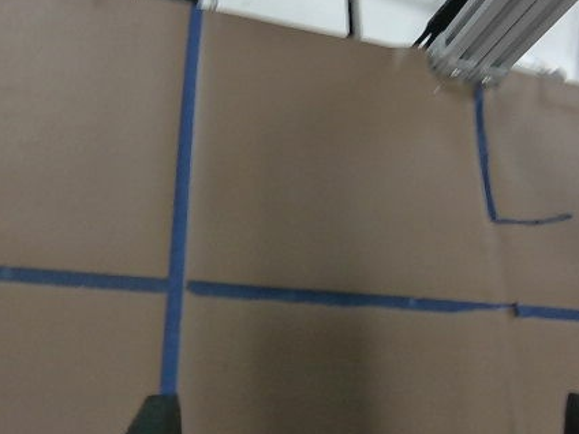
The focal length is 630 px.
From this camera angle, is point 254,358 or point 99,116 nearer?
point 254,358

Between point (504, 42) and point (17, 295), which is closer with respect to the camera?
point (17, 295)

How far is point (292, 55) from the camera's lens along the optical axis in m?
0.491

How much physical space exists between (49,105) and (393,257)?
257 mm

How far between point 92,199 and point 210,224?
0.076 metres

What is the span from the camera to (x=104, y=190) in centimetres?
41.7

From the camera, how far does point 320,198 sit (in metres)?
0.454

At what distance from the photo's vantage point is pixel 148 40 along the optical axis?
46.3 cm

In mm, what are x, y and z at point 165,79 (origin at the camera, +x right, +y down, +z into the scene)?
(-88, -99, 455)

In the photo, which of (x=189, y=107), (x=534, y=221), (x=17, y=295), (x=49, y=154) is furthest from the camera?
(x=534, y=221)

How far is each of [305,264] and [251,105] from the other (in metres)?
0.125

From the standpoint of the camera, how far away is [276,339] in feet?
1.353

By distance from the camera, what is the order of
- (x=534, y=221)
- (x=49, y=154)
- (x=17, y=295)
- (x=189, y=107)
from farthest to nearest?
(x=534, y=221), (x=189, y=107), (x=49, y=154), (x=17, y=295)

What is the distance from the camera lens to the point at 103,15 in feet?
1.511

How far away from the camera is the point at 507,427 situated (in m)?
0.429

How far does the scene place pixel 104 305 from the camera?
1.290ft

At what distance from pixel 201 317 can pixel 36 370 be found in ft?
0.316

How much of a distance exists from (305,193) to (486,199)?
0.490ft

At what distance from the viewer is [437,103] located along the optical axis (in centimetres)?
51.1

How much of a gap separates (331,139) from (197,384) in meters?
0.198

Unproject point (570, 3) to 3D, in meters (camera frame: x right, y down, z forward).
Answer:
(0.215, -0.164, 0.465)

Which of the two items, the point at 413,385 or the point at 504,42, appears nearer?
the point at 413,385

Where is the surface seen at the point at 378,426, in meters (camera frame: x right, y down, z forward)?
(0.057, 0.133, 0.409)
